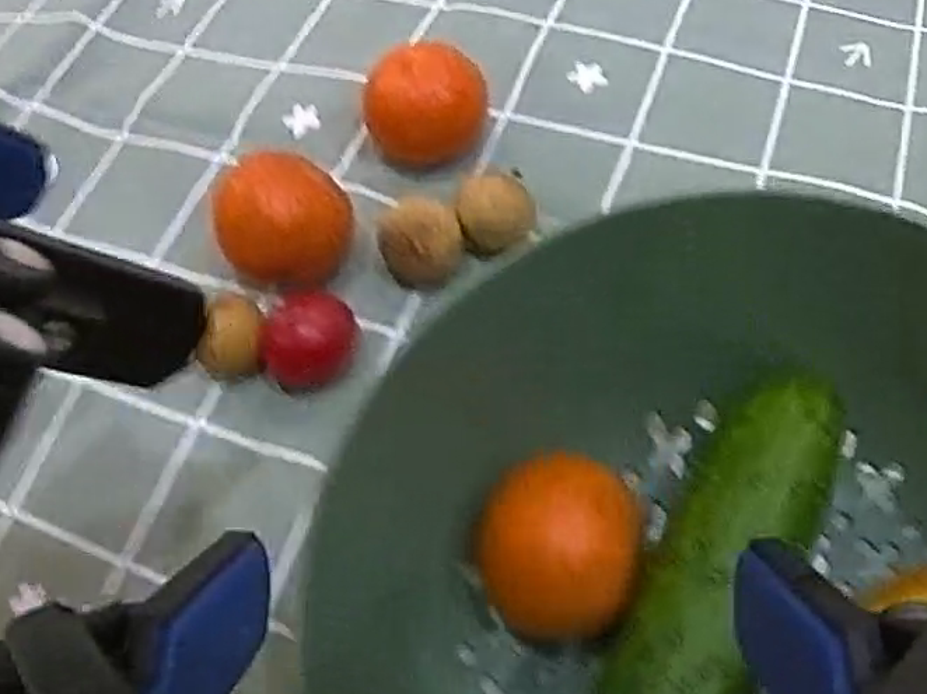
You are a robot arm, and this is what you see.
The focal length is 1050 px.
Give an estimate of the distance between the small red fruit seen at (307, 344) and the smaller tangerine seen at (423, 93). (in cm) About 9.4 centimeters.
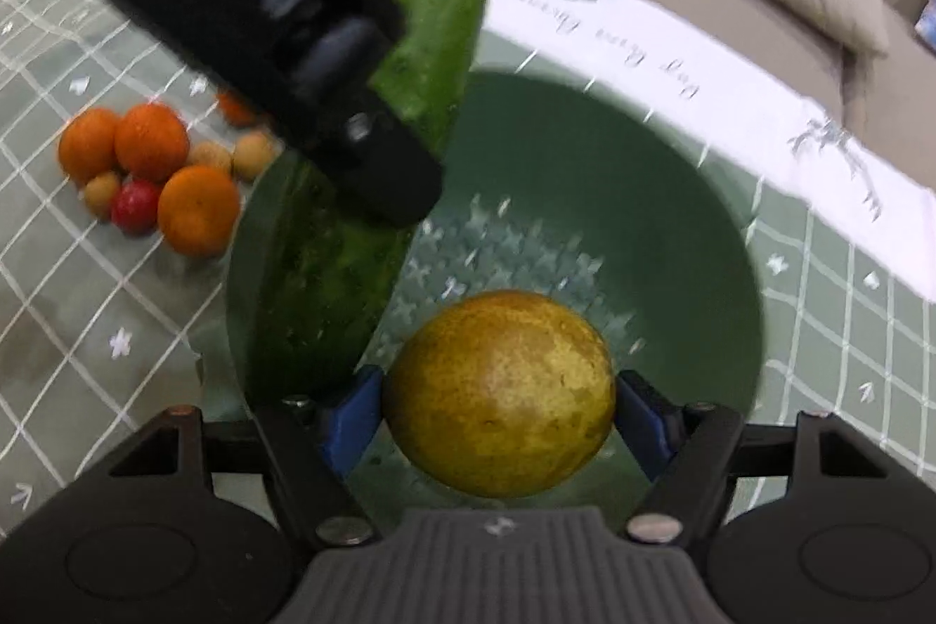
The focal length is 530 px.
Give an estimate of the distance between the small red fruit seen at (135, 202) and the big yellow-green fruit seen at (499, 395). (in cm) About 21.9 centimeters.
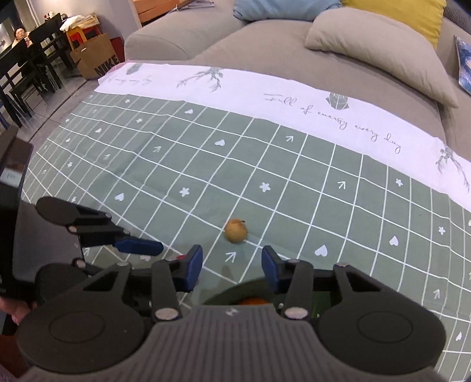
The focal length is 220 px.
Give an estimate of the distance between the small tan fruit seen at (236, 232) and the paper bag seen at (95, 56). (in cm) About 188.9 centimeters.
